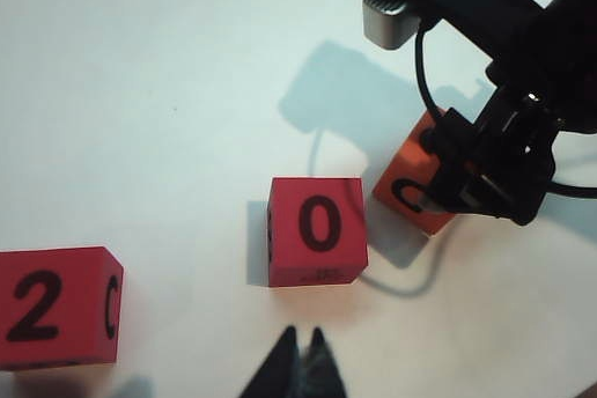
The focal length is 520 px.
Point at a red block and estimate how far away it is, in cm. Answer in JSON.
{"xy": [49, 304], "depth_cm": 24.2}
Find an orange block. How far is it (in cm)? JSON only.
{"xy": [411, 162], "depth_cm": 30.3}
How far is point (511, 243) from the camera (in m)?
0.354
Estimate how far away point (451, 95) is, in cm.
40.0
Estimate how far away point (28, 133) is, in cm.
32.6
